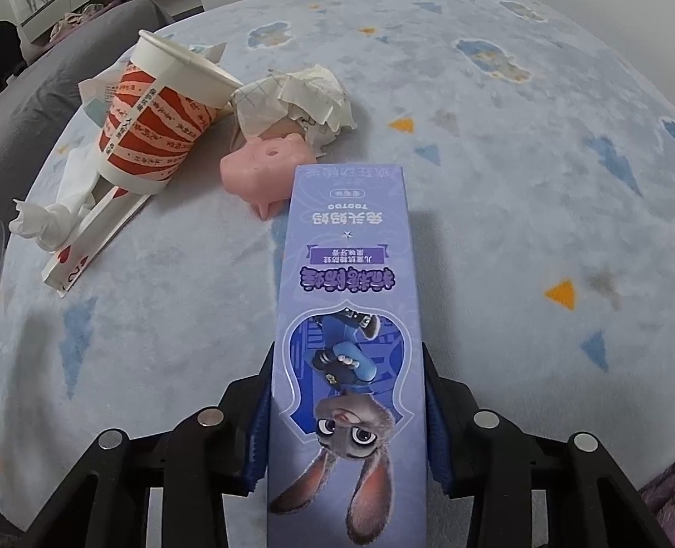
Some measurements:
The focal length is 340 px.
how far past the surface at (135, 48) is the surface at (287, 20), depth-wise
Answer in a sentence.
Subtracting the depth of the surface at (135, 48) from that of the surface at (287, 20) gives 19.6 cm.
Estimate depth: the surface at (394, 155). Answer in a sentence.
The surface at (394, 155) has a depth from the camera of 18.0 cm.
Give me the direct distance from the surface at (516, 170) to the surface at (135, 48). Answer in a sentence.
A string stretched from the surface at (516, 170) to the surface at (135, 48) would measure 21.8 cm.
